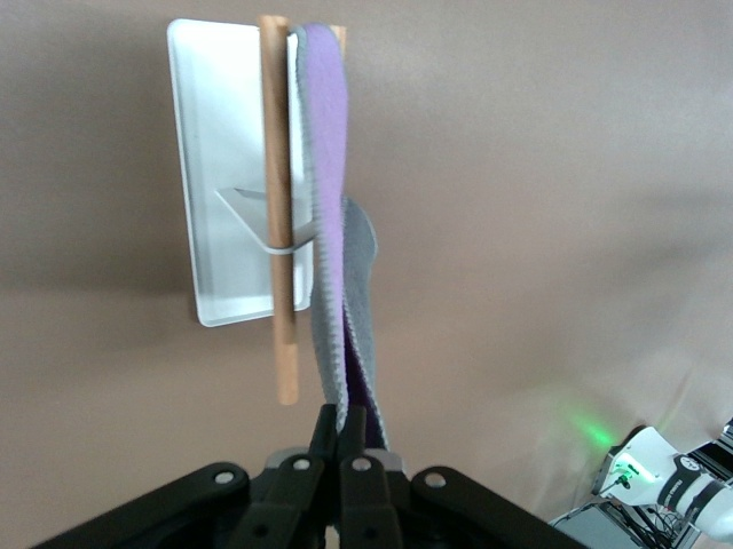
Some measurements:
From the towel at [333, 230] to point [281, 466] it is 8.1 centimetres.
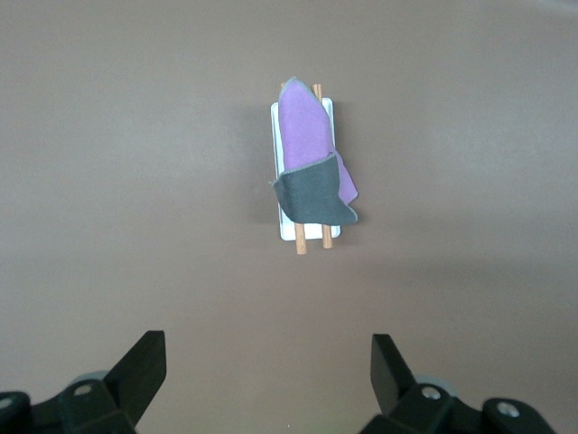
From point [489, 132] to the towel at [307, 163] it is 33.7 centimetres.
